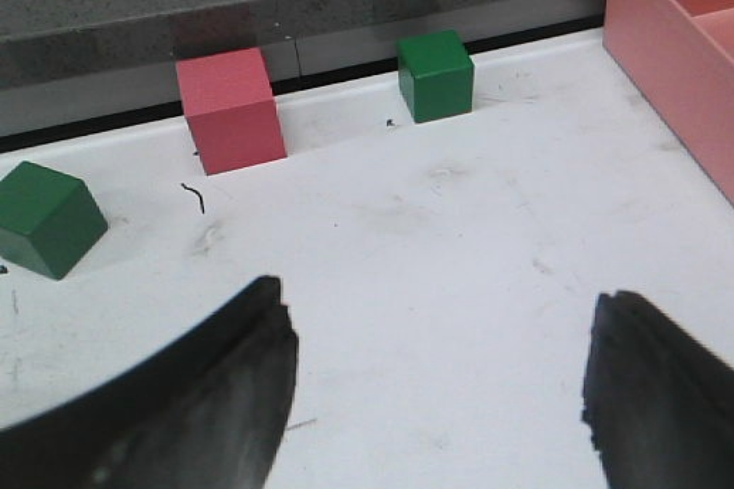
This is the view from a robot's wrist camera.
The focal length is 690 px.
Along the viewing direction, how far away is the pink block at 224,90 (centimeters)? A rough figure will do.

48cm

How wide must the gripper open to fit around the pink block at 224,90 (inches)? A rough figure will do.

2in

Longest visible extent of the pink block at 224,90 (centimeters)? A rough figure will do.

8cm

